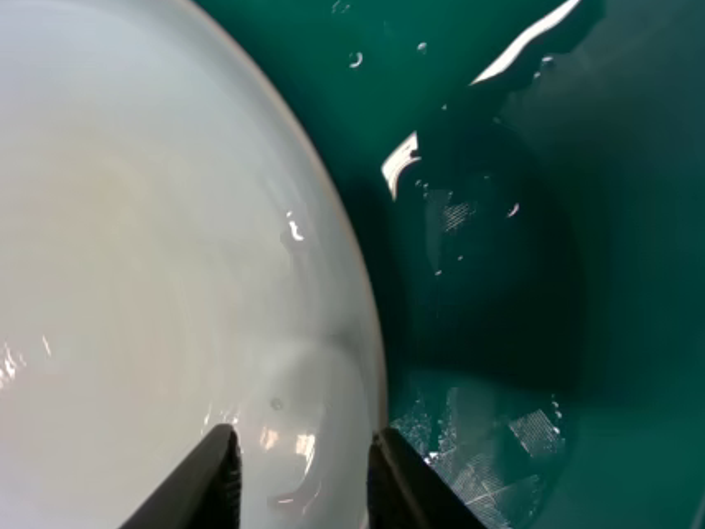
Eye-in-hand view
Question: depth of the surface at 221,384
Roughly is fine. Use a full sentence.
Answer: The surface at 221,384 has a depth from the camera of 13 centimetres.

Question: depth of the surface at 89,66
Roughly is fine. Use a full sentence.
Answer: The surface at 89,66 has a depth from the camera of 12 centimetres.

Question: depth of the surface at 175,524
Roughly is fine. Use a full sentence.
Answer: The surface at 175,524 has a depth from the camera of 6 centimetres.

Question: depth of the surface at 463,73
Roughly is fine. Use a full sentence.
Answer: The surface at 463,73 has a depth from the camera of 11 centimetres.

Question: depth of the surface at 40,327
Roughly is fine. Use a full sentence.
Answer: The surface at 40,327 has a depth from the camera of 14 centimetres.

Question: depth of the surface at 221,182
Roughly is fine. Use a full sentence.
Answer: The surface at 221,182 has a depth from the camera of 12 centimetres.

